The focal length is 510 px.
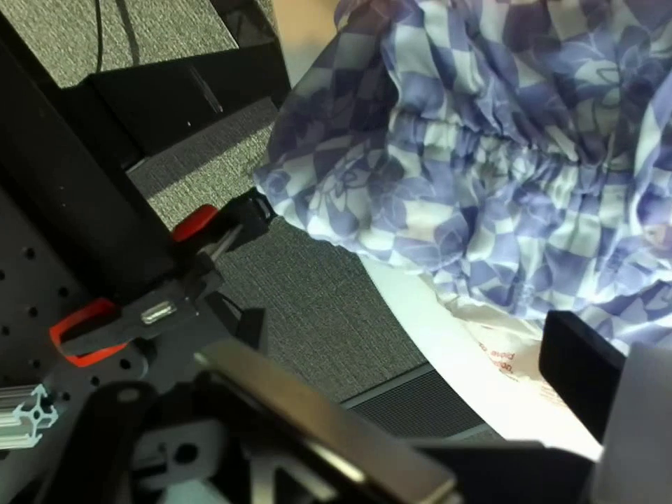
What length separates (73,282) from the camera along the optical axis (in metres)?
0.26

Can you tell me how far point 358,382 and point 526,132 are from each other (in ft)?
4.41

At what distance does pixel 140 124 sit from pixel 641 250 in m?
0.42

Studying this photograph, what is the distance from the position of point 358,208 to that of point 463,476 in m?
0.12

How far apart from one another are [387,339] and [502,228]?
124.5 centimetres

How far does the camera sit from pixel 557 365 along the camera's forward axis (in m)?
0.16

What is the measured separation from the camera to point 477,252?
18.0 centimetres

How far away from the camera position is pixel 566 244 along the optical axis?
0.17 m

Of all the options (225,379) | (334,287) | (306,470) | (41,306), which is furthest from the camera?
(334,287)

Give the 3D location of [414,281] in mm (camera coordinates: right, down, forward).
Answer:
(51, 19, 339)

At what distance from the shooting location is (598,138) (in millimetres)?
166

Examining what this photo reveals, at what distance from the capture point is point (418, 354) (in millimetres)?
1398

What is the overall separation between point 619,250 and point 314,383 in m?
1.36

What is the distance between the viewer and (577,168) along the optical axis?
164 millimetres

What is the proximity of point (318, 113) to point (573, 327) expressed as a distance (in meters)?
0.14

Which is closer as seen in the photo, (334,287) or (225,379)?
(225,379)

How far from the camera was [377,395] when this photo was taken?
1414 millimetres

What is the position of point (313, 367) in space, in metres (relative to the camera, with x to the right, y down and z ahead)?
(-0.064, 0.325, 1.443)

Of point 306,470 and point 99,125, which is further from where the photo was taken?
point 99,125

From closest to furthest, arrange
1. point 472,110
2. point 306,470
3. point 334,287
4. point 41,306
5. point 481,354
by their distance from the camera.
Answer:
point 306,470 → point 472,110 → point 41,306 → point 481,354 → point 334,287

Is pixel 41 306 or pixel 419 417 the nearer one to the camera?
pixel 41 306

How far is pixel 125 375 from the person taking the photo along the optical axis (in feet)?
0.93

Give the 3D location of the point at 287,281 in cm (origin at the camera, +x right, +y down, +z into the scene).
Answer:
(-13.0, 7.9, 135.0)
